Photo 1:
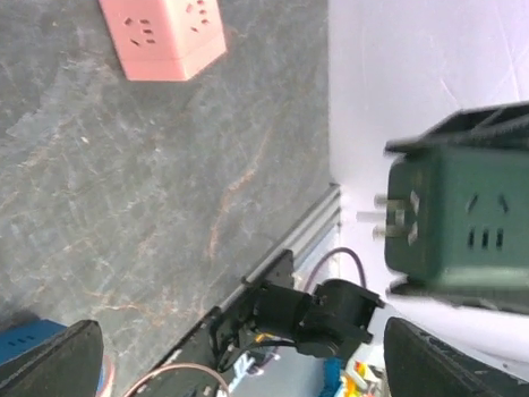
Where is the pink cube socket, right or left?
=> Left.
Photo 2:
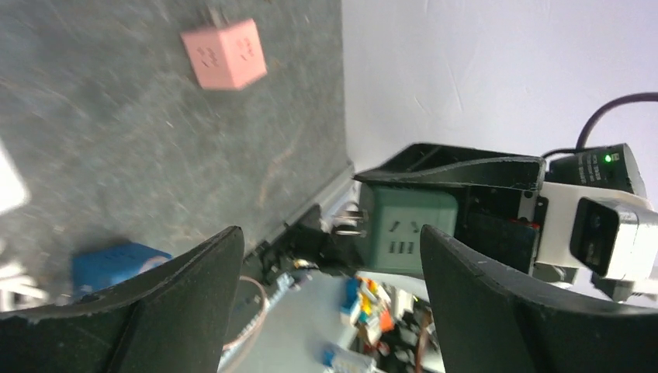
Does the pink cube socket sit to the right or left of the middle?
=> Left.
